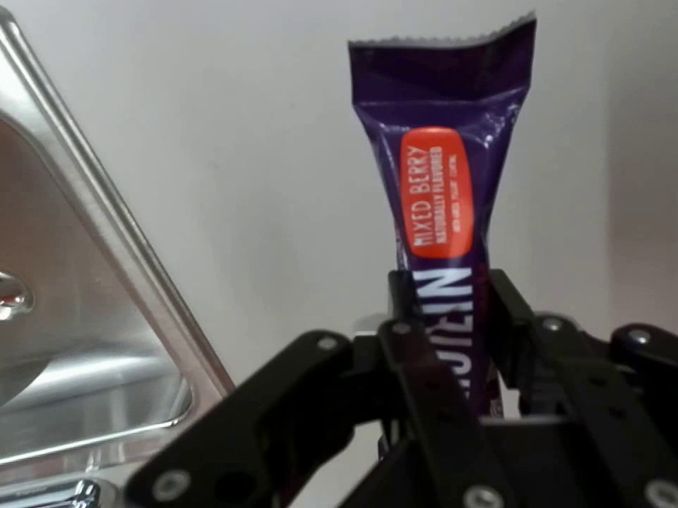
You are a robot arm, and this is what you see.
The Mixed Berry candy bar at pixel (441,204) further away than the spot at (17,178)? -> No
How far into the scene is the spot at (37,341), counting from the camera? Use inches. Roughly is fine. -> Around 21 inches
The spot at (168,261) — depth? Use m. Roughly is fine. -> Around 0.37 metres
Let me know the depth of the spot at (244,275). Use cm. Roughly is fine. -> Around 37 centimetres
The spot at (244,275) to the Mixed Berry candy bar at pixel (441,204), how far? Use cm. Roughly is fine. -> Around 25 centimetres
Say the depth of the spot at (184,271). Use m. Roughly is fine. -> Around 0.37 metres
